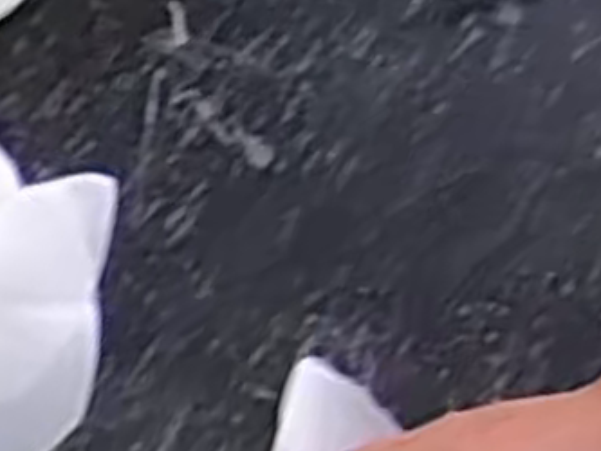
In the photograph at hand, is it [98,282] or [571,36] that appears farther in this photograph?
[571,36]

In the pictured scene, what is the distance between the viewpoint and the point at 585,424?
0.451m

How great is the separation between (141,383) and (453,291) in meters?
0.118

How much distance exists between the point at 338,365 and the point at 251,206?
7.6cm

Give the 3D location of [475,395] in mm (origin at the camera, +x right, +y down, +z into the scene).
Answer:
(61, 59, 502)

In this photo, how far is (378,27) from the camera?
59.8 cm

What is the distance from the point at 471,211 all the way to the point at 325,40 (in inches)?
4.08

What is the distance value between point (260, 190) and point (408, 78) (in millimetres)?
82

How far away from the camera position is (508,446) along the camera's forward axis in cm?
44.4

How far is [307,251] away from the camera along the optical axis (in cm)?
53.5

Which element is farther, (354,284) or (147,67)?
(147,67)

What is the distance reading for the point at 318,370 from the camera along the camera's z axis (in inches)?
19.81

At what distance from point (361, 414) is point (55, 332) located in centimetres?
11.3

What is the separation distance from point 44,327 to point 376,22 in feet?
0.638

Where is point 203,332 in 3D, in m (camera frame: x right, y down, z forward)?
(-0.035, 0.039, 0.519)

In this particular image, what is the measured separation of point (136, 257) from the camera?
1.766ft

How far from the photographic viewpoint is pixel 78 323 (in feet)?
1.683

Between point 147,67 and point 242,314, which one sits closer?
point 242,314

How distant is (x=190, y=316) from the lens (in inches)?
20.58

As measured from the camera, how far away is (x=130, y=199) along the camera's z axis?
55.3 cm

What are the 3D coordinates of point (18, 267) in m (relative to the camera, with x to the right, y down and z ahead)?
(-0.102, 0.015, 0.520)
